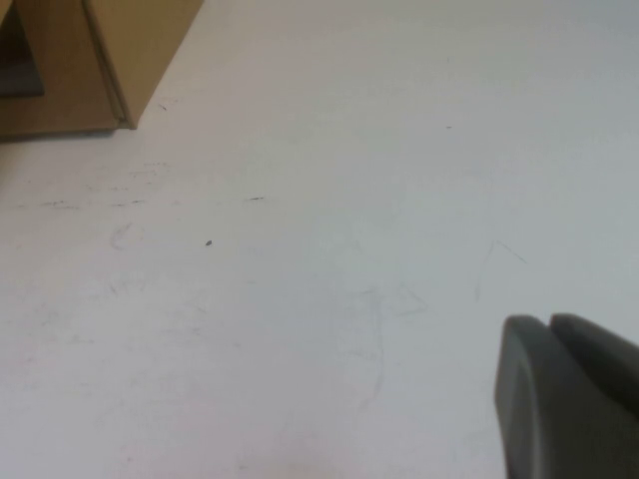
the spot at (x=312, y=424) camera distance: 0.262 m.
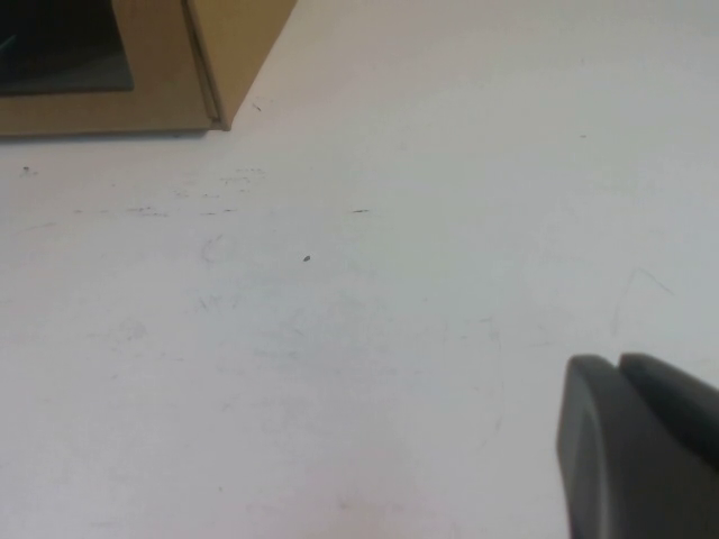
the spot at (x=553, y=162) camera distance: 0.409 m.
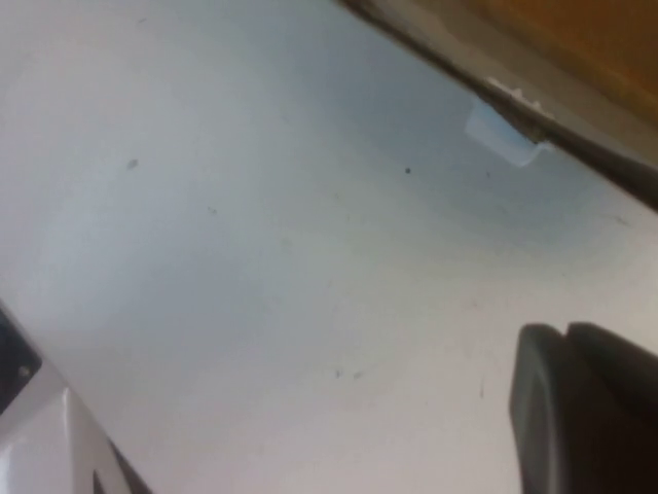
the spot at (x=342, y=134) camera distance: 0.405 m.
